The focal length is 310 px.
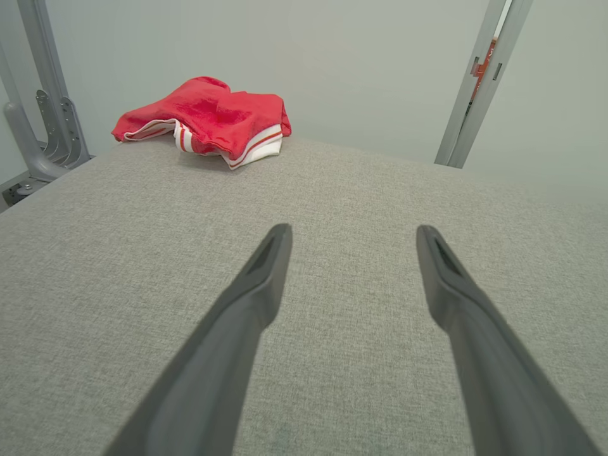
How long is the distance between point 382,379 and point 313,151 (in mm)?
318

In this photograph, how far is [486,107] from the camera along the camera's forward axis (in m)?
0.645

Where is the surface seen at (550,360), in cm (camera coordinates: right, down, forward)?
(17.0, 9.2, 19.3)

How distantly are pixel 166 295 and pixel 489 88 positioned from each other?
73.2cm

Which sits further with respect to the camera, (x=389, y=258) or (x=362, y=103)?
(x=362, y=103)

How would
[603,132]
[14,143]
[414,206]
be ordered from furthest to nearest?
[14,143] > [603,132] > [414,206]

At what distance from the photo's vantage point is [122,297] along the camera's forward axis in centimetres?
22.0

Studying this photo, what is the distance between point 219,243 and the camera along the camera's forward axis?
0.861ft

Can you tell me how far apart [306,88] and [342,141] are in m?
0.150

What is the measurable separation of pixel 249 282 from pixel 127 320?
16.3cm

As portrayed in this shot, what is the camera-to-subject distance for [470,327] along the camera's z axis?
65 mm

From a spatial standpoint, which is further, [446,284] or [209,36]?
[209,36]

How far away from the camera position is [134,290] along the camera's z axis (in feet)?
0.736

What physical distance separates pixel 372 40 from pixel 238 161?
47.2 cm

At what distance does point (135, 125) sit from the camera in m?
0.441

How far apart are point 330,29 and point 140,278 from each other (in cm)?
62.5

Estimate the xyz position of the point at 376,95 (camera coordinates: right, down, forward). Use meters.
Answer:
(0.166, -0.304, 0.684)

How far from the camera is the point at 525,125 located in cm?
64.6

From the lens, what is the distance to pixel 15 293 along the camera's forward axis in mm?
220

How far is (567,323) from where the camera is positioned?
0.705 ft

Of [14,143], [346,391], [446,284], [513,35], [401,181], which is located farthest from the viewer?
[14,143]

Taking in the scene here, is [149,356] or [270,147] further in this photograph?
[270,147]

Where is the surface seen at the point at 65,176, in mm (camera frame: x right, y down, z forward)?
(-259, -57, 362)
